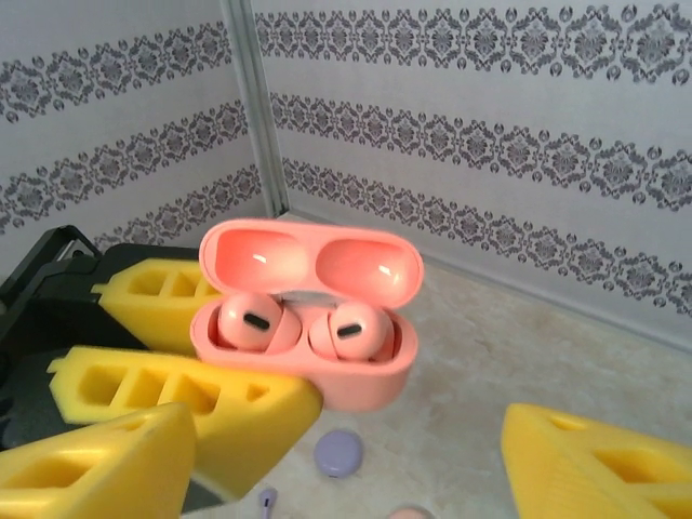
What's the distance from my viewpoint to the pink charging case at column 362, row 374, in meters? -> 0.11 m
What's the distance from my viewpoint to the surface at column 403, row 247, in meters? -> 0.11 m
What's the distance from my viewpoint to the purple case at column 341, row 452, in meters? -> 0.44 m
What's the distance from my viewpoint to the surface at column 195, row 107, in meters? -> 0.76 m
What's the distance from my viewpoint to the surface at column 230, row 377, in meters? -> 0.11 m
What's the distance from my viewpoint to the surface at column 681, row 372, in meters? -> 0.50 m
